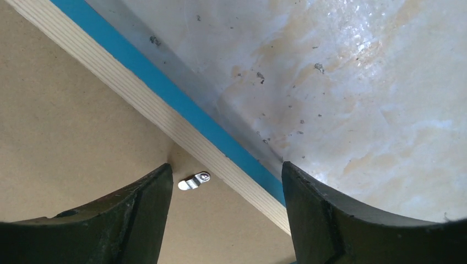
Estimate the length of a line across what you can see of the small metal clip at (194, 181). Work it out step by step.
True size ≈ 2.2 cm
Endpoints: (179, 188), (209, 175)
Size in the image = √((209 - 179)² + (188 - 175)²) = 33 px
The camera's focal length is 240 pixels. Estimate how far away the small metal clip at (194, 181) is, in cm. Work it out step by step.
Depth = focal length · true size / size in the image = 240 · 2.2 / 33 = 16.0 cm
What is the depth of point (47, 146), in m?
0.148
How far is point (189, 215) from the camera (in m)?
0.175
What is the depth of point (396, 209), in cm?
16.8
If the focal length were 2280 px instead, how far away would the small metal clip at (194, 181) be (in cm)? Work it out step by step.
Depth = focal length · true size / size in the image = 2280 · 2.2 / 33 = 152.0 cm
